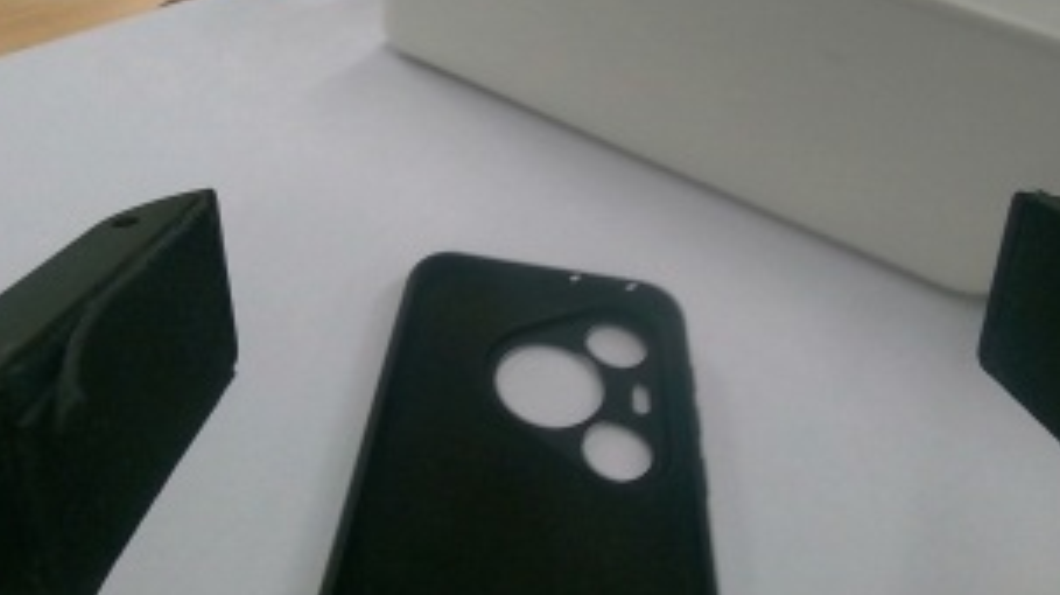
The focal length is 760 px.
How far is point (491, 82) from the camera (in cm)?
30.8
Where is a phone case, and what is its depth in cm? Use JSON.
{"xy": [516, 526], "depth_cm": 16.7}
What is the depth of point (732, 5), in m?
0.243
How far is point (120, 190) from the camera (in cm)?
23.5
